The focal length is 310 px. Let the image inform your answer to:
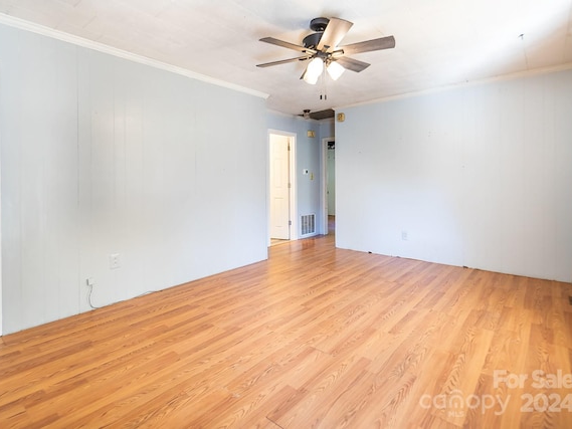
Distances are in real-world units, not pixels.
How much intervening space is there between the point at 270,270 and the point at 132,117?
8.16 feet

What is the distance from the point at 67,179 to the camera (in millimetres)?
2647

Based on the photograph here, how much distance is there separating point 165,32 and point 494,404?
11.5ft

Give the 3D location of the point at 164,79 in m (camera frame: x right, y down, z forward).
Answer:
(-1.33, -1.47, 3.30)

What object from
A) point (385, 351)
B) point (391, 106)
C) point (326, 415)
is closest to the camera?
point (326, 415)

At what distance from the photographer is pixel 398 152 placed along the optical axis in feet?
15.9

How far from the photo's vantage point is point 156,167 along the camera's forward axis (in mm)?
3261

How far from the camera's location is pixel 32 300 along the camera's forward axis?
2474mm

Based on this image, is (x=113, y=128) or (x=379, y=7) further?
(x=113, y=128)

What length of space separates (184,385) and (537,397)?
1.98m

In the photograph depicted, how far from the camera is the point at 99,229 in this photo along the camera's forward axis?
285 centimetres

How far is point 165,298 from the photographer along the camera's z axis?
10.3 ft

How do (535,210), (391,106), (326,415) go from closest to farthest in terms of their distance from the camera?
(326,415) < (535,210) < (391,106)

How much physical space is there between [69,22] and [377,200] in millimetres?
4425

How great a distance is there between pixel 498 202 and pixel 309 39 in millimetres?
3227

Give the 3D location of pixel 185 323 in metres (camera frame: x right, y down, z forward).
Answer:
(-0.87, 0.93, 2.61)

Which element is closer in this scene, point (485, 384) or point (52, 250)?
point (485, 384)

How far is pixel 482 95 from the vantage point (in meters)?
4.07

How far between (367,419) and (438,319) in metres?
1.45

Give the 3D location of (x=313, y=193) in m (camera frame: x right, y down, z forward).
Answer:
(0.58, -0.46, 6.69)

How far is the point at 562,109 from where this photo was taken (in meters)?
3.60

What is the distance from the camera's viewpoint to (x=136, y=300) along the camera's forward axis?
306 cm

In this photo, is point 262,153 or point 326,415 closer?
point 326,415
